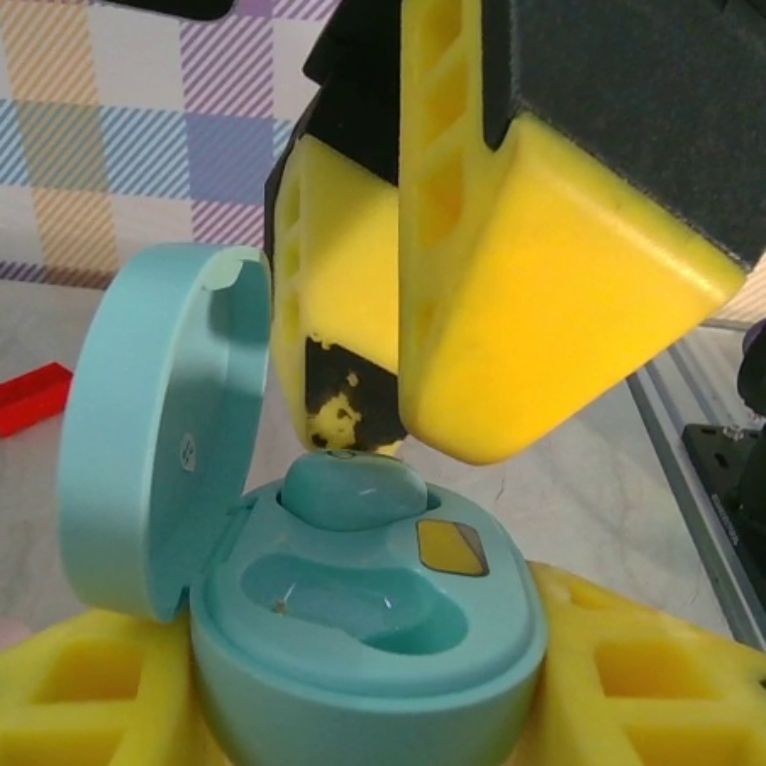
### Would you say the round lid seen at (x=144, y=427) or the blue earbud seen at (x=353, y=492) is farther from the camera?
blue earbud

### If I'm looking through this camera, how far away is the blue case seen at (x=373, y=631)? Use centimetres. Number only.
7.2

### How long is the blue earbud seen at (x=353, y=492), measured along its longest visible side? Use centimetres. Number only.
2.0

